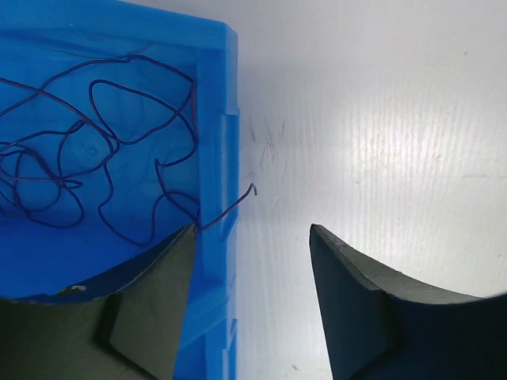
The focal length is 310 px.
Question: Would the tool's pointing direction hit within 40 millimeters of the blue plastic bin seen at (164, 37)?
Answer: No.

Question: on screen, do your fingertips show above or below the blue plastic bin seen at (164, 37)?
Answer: In the photo, the fingertips are below the blue plastic bin seen at (164, 37).

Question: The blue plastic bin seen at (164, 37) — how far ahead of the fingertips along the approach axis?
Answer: Something like 61 millimeters.

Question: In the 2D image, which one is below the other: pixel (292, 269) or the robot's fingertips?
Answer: In the 2D image, pixel (292, 269) is below the robot's fingertips.

